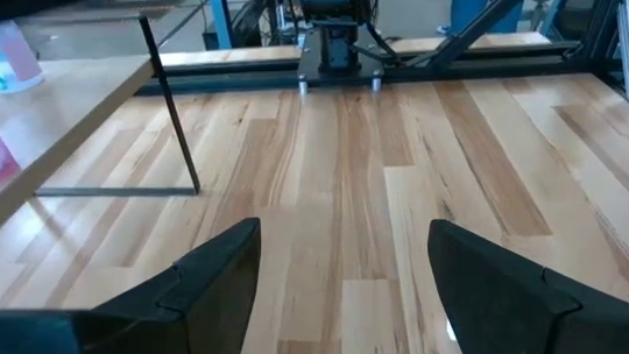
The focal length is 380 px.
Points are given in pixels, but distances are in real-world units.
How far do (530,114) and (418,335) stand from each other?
1.095 feet

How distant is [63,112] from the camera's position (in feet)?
0.767

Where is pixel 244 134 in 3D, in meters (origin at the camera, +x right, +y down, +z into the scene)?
(-0.088, -0.054, 0.474)

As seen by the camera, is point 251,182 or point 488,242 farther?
point 251,182

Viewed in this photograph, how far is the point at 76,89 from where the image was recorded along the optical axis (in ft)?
0.854

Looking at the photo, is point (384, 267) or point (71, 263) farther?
point (71, 263)

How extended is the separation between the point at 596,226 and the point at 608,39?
32.8 cm

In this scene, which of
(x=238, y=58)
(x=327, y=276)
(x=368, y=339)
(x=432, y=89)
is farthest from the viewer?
(x=238, y=58)

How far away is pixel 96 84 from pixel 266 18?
90.73 inches

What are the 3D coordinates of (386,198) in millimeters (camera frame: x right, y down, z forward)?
(68, 20, 359)

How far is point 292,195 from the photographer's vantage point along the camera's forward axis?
0.376m

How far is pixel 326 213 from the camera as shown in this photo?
0.351 m

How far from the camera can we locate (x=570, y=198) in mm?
338

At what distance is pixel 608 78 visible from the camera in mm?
499

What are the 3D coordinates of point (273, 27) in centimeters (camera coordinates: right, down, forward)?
(-26.9, -97.4, 243.6)

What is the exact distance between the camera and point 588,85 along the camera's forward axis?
496 mm

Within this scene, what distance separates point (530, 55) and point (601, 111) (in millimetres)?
146

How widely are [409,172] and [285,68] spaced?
0.993 ft

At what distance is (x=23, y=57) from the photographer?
25.9 cm

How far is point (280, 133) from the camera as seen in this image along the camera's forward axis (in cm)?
46.9

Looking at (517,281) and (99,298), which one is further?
(99,298)

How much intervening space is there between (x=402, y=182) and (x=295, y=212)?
111mm

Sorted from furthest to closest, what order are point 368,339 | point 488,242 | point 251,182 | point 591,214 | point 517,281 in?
point 251,182
point 591,214
point 368,339
point 488,242
point 517,281
